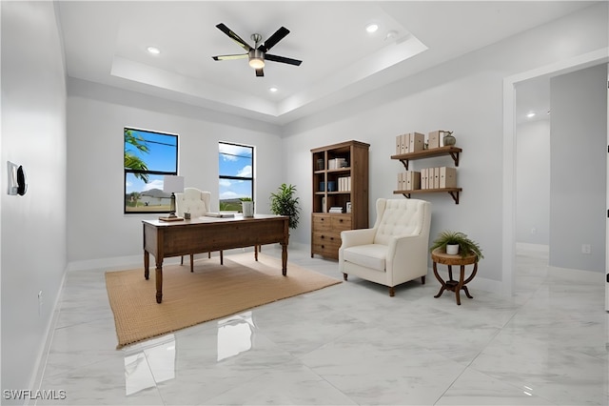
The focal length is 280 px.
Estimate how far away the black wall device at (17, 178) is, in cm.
123.6
